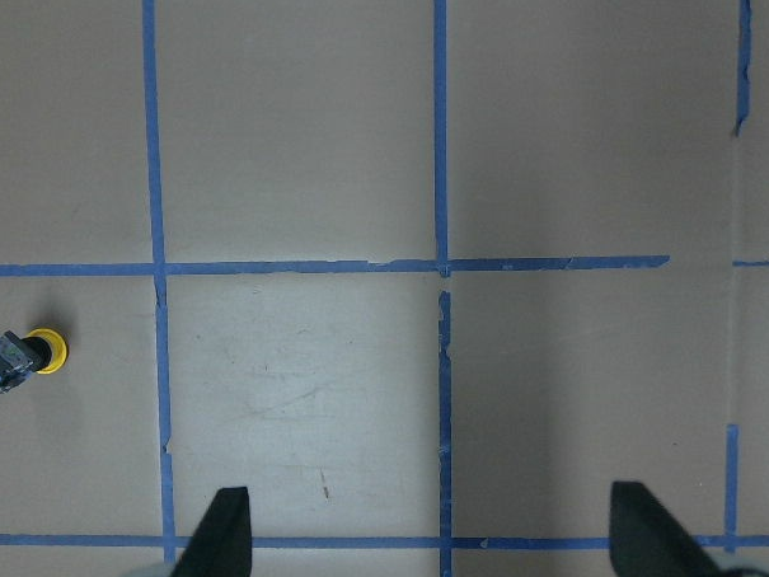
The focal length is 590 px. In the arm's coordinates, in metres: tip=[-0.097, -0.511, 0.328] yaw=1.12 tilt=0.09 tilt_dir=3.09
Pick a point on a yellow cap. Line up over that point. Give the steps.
Yellow cap: at (52, 338)
Spot straight below the gripper: (412, 340)
Offset right in the picture ~ -0.301 m
Offset up in the picture ~ 0.007 m
Picture right, in the arm's axes = (cos(yaw), sin(yaw)) = (cos(1.12), sin(1.12)) = (0.436, 0.900)
Picture up, in the arm's axes = (-sin(yaw), cos(yaw)) = (-0.900, 0.436)
Move = offset right * picture right + offset up * picture up = -0.301 * (0.436, 0.900) + 0.007 * (-0.900, 0.436) = (-0.138, -0.268) m
Target = tip + move = (-0.097, -0.511) + (-0.138, -0.268) = (-0.235, -0.779) m
Length of the move = sqrt((-0.138)**2 + (-0.268)**2) = 0.301 m
Lined up to begin with (within 0.02 m)? 0.301 >= 0.02, so no
